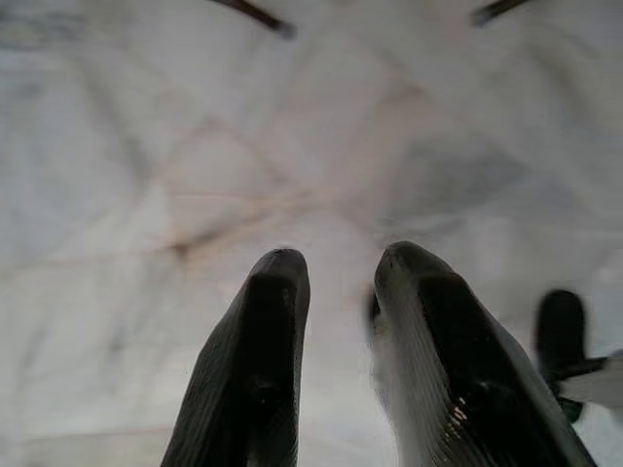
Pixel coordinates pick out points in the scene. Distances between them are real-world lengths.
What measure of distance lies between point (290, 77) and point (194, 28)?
21.2 centimetres

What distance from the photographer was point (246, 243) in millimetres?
686

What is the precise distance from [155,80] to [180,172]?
0.191 m

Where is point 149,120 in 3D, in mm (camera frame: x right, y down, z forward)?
(-318, -215, 758)

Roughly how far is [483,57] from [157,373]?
0.844 metres

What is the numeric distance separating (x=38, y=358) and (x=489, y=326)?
933 mm

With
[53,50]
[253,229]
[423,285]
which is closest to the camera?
[423,285]

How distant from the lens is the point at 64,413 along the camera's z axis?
74.9 centimetres

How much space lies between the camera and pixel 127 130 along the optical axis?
0.762m

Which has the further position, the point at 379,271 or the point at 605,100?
the point at 605,100

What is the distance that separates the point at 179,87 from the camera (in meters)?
0.755

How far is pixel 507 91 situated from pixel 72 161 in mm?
859

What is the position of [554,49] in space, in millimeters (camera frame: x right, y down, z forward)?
(466, -356, 765)

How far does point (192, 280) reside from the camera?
2.293 feet

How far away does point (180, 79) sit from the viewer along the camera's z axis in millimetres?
755

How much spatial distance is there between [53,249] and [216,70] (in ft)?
1.556

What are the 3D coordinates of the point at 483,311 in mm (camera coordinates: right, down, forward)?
(29, 14, 67)

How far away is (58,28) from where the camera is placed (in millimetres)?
790

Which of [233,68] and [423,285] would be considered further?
[233,68]

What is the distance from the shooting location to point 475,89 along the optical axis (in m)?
0.755

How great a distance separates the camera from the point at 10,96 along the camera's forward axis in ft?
2.622

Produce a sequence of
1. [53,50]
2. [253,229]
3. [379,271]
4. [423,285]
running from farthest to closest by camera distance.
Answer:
[53,50]
[253,229]
[379,271]
[423,285]
